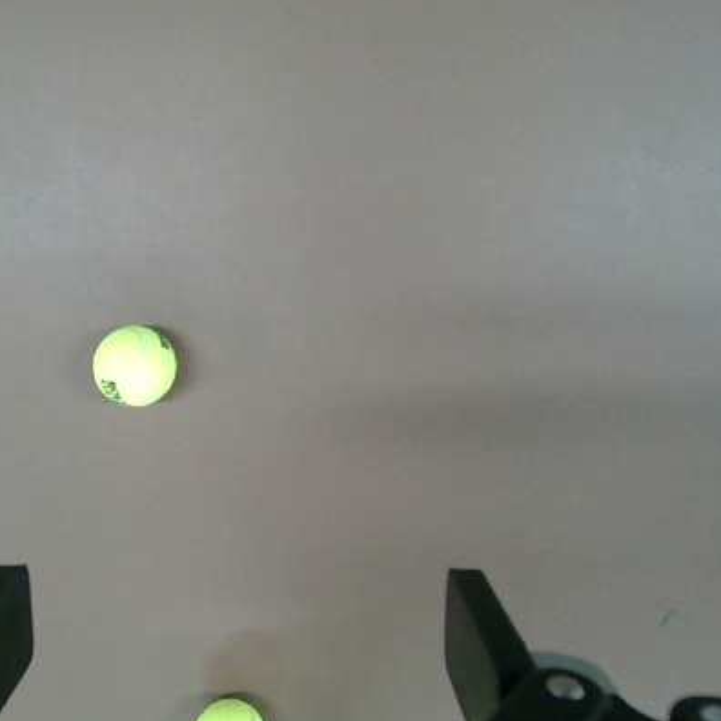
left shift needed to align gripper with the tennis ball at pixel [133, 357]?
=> yes
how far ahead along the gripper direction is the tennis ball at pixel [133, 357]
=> 0.421 meters
